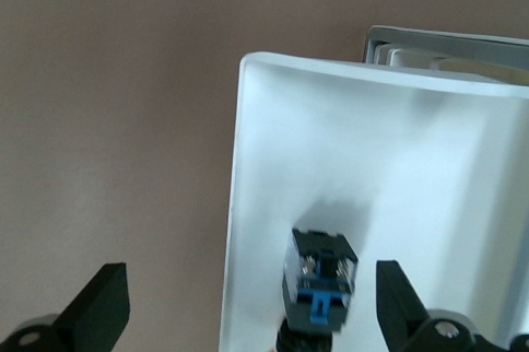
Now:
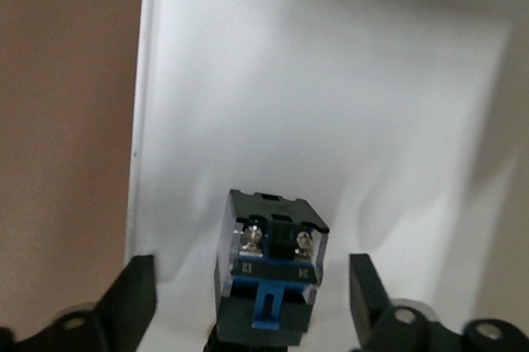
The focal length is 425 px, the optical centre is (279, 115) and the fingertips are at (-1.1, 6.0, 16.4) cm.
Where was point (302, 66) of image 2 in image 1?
[340, 146]
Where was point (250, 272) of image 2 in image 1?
[308, 286]
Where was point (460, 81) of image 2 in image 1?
[454, 152]
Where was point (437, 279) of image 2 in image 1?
[440, 281]
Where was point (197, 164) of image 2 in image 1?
[270, 213]
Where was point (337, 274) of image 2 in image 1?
[365, 281]
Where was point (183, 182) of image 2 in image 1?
[260, 224]
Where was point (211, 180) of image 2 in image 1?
[279, 222]
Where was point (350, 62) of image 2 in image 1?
[373, 142]
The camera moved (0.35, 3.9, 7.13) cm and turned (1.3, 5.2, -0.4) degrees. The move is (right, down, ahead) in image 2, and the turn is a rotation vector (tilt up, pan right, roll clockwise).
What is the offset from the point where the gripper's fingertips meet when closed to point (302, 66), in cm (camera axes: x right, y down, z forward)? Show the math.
Match in image 1: (340, 146)
Lens distortion: small
Without the rotation = (340, 146) rotated by (-1.3, -5.2, 0.4) degrees = (301, 156)
Parallax in y = 156 - 66 = 90 px
Pixels from centre = 156 - 115 = 41 px
Depth = (focal length × move down - pixels from centre × move ahead) / parallax = (425 × 3.9 - 41 × 7.13) / 90 = (1657.5 - 292.33) / 90 = 1365.17 / 90 = 15.2 cm
Right of the camera = (x - centre x) × depth / focal length = (302 - 279) × 15.2 / 425 = 0.8 cm
Down from the camera = (y - centre y) × depth / focal length = (66 - 115) × 15.2 / 425 = -1.8 cm
From the fingertips = (right, down, depth) - fingertips = (0.8, -1.8, 15.2) - (-1.1, 6.0, 16.4) = (1.9, -7.8, -1.2) cm
Between the fingers? no
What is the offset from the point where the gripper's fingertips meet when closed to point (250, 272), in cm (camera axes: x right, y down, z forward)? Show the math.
Match in image 1: (308, 286)
Lens distortion: small, but the parallax is too slight for a reliable depth
Depth ≈ 12.6 cm
Right of the camera = (x - centre x) × depth / focal length = (250 - 279) × 12.6 / 425 = -0.9 cm
Down from the camera = (y - centre y) × depth / focal length = (272 - 115) × 12.6 / 425 = 4.7 cm
From the fingertips = (right, down, depth) - fingertips = (-0.9, 4.7, 12.6) - (-1.1, 6.0, 16.4) = (0.2, -1.3, -3.8) cm
Between the fingers? maybe
